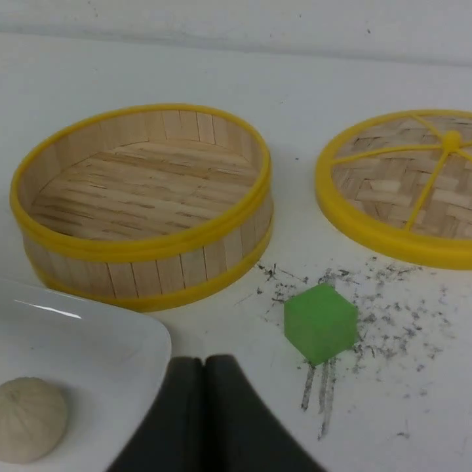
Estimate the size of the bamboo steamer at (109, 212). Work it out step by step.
Real size ≈ 19.7 cm
Edge pixels: (17, 223), (270, 193)
Apparent size = sqrt((270 - 17)^2 + (223 - 193)^2) = 255 px
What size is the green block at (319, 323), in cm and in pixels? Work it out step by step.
Real size ≈ 4.9 cm
Edge pixels: (289, 339), (354, 305)
Apparent size = sqrt((354 - 289)^2 + (339 - 305)^2) = 73 px
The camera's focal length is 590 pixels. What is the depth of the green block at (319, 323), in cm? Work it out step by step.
Distance from the camera = focal length * real size / apparent size = 590 * 4.9 / 73 = 39.6 cm
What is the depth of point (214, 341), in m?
0.420
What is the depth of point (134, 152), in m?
0.579
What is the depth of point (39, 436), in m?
0.344
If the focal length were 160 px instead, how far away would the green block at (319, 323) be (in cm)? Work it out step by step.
Distance from the camera = focal length * real size / apparent size = 160 * 4.9 / 73 = 10.7 cm
